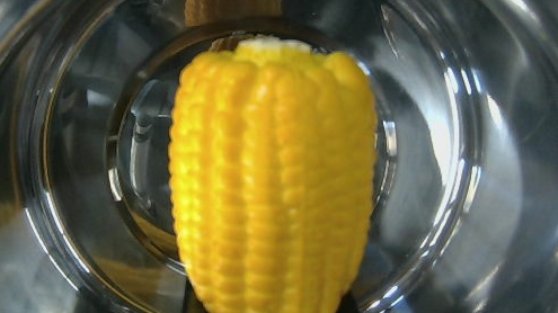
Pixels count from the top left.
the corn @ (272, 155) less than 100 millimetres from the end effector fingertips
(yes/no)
yes

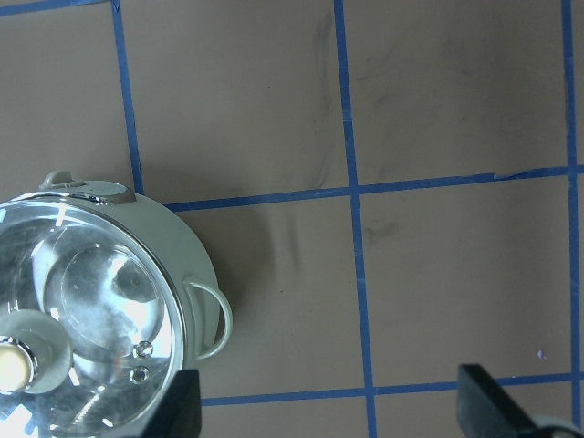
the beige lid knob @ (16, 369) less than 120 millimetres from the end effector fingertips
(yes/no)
no

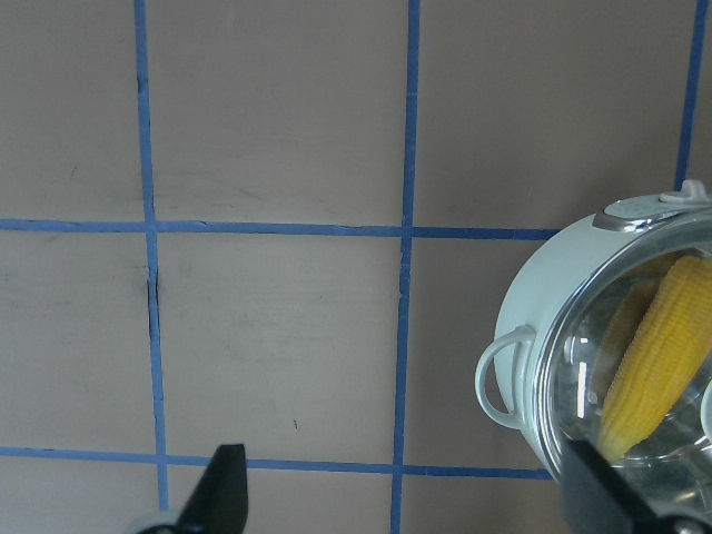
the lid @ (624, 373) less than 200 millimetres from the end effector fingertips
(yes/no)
no

